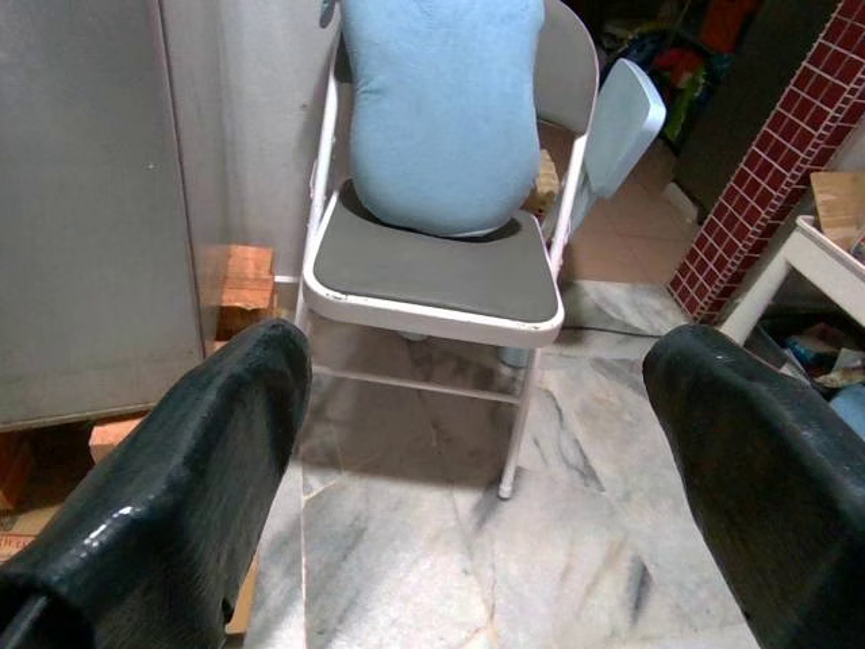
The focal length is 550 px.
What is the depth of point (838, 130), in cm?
120.6
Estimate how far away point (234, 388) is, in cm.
7.3
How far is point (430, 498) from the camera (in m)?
0.983
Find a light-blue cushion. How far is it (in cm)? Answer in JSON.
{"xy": [446, 154], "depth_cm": 84.3}
